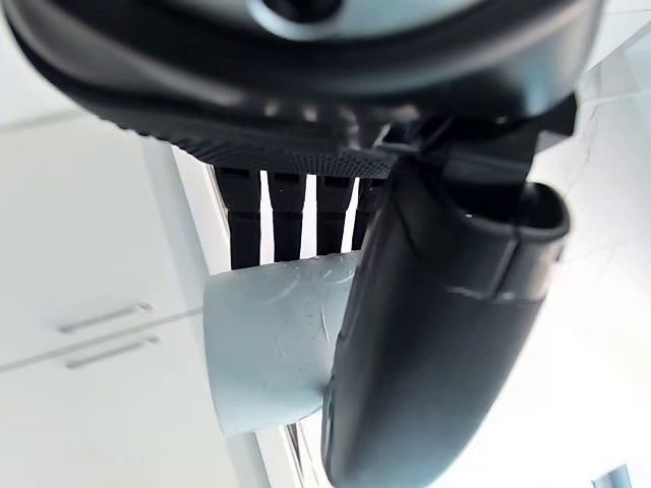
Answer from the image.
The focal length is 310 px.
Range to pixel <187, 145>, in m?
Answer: ~0.069 meters
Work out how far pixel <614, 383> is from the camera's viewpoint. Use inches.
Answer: ~38.3 inches
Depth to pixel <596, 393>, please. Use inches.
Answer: ~38.0 inches
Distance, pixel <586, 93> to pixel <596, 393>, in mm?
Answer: ~939 millimeters
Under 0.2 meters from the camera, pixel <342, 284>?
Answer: Yes
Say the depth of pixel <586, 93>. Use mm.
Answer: ~953 millimeters
